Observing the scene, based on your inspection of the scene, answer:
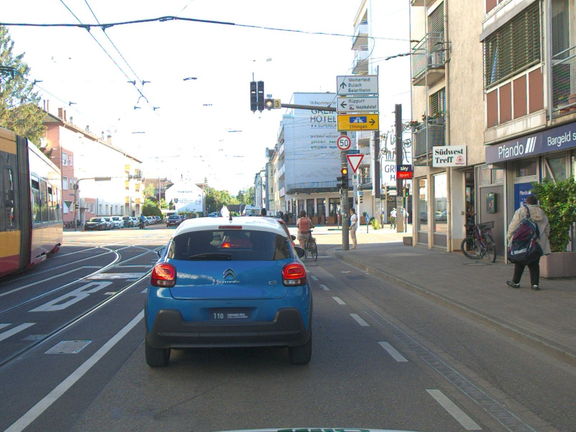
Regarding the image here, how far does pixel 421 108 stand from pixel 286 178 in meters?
52.2

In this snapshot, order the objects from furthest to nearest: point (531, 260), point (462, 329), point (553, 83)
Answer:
1. point (553, 83)
2. point (531, 260)
3. point (462, 329)

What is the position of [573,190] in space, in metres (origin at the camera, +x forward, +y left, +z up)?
(11.28, -5.56, 0.46)

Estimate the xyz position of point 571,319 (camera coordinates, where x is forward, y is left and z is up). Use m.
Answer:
(7.59, -3.71, -1.29)

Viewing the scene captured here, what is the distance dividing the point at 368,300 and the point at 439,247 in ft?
34.9

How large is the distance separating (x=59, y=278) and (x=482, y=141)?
1180 cm

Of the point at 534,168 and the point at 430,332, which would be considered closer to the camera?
the point at 430,332

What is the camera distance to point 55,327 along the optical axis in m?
8.06

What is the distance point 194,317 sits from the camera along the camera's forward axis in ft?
18.0

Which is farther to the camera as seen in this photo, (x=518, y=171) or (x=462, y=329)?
(x=518, y=171)

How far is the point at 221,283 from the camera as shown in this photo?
554 centimetres

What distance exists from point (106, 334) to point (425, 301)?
5.44m

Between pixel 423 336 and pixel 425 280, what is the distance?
4701 mm

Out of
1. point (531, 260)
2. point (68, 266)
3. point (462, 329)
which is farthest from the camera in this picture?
point (68, 266)

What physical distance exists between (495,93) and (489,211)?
3.51 m

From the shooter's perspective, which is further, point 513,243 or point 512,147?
point 512,147

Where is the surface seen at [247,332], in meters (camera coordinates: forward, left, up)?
(5.50, 0.38, -1.05)

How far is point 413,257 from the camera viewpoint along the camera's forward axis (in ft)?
56.6

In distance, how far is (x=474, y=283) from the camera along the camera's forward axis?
37.0 ft

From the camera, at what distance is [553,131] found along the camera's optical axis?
462 inches

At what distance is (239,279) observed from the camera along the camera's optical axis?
555 cm

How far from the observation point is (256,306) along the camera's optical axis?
5512mm

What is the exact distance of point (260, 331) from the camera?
5.51 m
